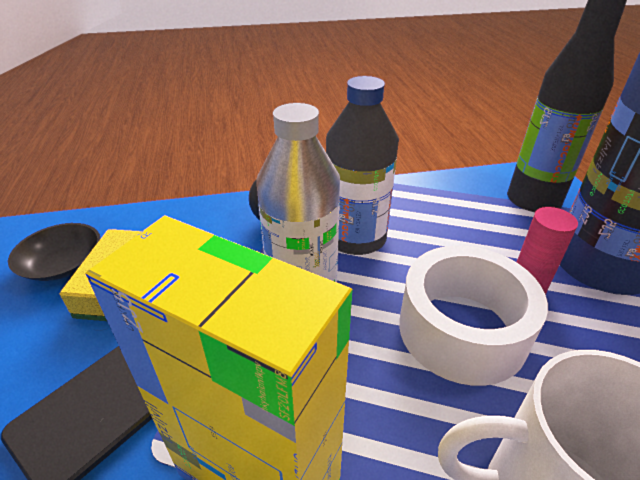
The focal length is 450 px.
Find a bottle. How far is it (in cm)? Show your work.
Location: (299, 195)
Edges: (257, 193), (339, 193)
Size in the image = 339 - 257 = 82 px
True size ≈ 5.8 cm
Distance = focal length · true size / size in the image = 450 · 5.8 / 82 = 31.8 cm
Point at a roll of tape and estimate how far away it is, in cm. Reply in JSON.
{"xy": [465, 344], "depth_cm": 30.2}
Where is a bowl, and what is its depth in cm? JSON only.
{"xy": [53, 251], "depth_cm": 43.9}
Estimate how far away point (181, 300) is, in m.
0.155
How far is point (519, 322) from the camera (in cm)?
31.1
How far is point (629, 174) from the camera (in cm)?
34.0
